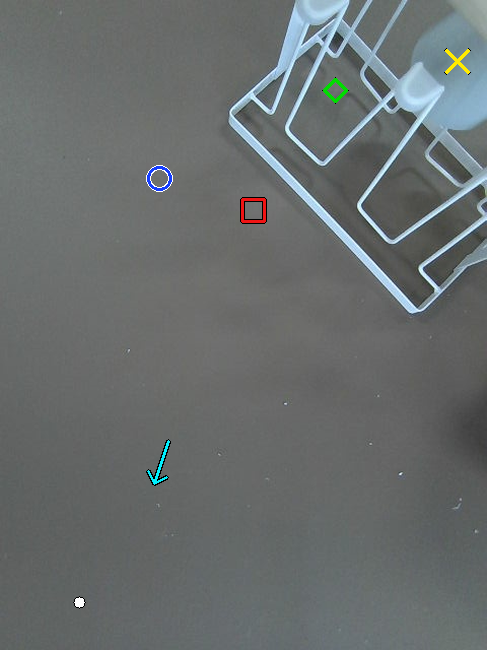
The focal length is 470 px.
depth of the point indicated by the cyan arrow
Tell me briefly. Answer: The point indicated by the cyan arrow sits about 37 centimeters away.
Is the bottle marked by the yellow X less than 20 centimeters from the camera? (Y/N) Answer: N
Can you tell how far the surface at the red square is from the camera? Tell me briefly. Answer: Roughly 39 centimeters.
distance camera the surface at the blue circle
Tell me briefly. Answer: Somewhere near 38 centimeters.
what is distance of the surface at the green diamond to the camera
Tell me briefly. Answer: I'd say 40 centimeters.
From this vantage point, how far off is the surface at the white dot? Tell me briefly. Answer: Somewhere near 36 centimeters.
